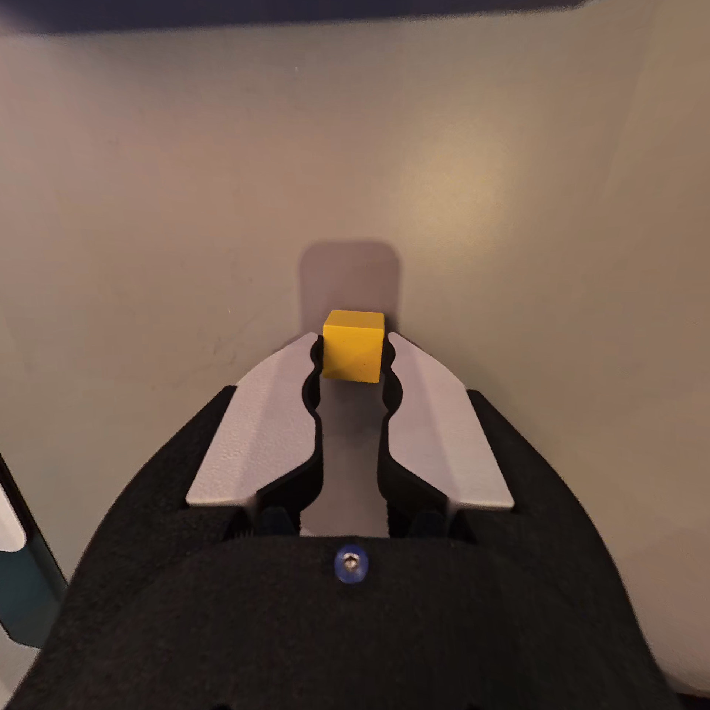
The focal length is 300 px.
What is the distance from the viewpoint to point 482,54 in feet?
0.355

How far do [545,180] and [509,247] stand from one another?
27 millimetres

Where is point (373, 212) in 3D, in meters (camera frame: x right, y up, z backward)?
(0.008, 0.063, -0.131)

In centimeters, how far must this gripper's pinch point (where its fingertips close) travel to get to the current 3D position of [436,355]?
4.3

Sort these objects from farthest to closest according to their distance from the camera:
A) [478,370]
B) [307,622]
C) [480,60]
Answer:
[478,370], [480,60], [307,622]

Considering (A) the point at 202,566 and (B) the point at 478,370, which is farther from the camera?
(B) the point at 478,370

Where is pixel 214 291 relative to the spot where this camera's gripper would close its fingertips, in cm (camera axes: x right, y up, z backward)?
(-7.2, 2.5, -1.0)

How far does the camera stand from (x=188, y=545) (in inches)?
2.15

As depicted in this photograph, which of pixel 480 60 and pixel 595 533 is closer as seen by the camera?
pixel 595 533

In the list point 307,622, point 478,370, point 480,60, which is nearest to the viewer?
point 307,622

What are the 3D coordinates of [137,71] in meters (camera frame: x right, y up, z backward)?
(-0.091, 0.118, -0.124)

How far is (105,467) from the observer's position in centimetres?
21.1

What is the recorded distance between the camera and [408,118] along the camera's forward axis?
0.386 feet

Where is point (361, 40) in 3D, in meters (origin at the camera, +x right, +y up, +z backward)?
(0.003, 0.117, -0.111)

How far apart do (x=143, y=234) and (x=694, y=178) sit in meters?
0.235

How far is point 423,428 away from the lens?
0.080m

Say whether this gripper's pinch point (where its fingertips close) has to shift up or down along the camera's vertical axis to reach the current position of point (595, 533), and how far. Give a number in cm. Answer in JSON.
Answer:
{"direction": "down", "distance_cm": 4.3}

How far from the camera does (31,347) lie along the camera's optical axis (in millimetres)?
182

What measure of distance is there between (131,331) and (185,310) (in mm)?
38

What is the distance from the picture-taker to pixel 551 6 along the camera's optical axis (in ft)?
0.332

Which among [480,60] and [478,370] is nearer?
[480,60]

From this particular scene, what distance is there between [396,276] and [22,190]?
19.1 cm

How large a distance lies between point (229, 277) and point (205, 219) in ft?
0.092

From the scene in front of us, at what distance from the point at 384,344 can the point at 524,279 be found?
7.1cm

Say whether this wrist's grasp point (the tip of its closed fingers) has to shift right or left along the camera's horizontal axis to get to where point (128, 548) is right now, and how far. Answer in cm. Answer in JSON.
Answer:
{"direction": "left", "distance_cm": 4.0}

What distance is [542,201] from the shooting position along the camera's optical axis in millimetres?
121

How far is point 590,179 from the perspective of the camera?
11.6 cm
